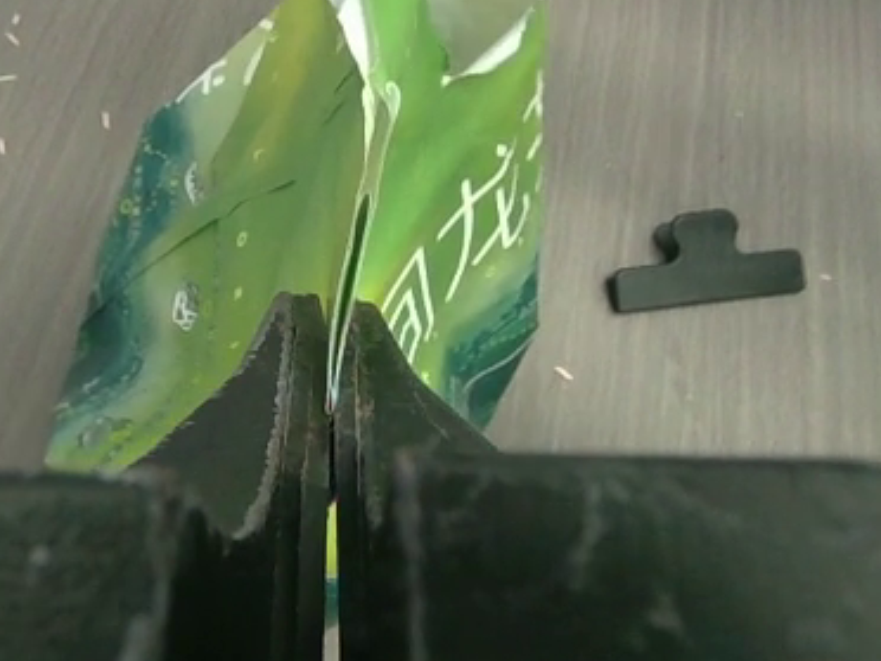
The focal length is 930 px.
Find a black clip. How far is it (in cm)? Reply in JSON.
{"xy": [706, 268], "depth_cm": 45.3}
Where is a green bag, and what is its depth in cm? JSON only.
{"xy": [375, 69], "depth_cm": 16.1}
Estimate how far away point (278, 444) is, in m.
0.086
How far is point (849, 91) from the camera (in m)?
0.528
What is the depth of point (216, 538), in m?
0.041
